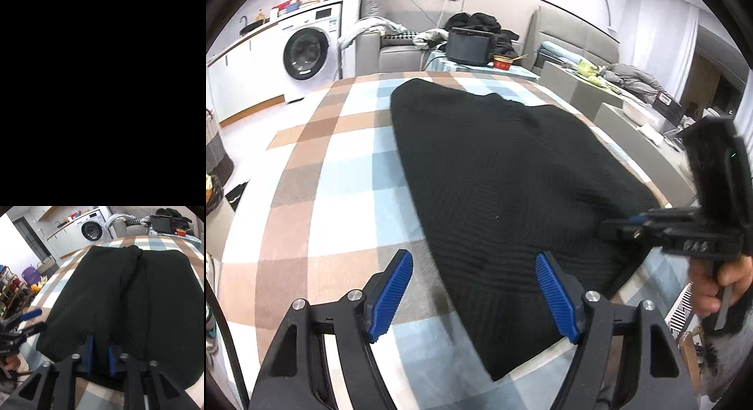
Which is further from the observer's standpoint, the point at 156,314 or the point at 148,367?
the point at 156,314

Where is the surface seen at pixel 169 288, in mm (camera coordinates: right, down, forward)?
(122, -36, 140)

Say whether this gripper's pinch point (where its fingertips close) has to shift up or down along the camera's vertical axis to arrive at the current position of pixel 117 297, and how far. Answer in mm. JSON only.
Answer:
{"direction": "up", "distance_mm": 61}

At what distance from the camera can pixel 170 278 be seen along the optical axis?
15.1 centimetres

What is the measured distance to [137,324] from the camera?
0.407 feet

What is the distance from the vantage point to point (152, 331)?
11.3 centimetres

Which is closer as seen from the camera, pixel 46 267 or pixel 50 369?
pixel 50 369

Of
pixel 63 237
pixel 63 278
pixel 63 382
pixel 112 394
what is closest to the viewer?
pixel 63 382

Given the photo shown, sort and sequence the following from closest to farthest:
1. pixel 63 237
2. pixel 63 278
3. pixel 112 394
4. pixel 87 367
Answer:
pixel 87 367, pixel 112 394, pixel 63 278, pixel 63 237

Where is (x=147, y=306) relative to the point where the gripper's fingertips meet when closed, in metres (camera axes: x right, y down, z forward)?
(0.074, -0.048, 0.010)

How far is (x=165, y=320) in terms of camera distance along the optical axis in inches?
4.52

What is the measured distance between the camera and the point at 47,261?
52.44 inches

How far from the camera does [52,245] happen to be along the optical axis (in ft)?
7.444

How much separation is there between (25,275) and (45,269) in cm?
38.6

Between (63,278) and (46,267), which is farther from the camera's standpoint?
(46,267)

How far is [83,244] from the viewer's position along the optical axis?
7.022 ft

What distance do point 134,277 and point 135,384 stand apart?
0.175 metres

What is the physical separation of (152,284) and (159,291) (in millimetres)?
20

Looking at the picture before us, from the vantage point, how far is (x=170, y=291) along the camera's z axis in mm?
137

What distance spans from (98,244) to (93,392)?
0.648 meters

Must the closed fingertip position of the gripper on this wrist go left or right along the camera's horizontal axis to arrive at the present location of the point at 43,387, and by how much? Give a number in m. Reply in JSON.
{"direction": "left", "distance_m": 0.032}

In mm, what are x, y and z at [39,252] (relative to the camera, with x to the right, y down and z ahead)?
(-1825, -1690, 2064)

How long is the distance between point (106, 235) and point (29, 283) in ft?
6.051

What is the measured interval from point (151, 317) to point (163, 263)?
15.4 cm

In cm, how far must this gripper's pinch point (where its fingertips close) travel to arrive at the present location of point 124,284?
10.4

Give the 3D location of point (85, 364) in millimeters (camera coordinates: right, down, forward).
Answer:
(-13, 45, 66)

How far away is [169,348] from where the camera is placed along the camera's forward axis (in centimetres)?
9.3
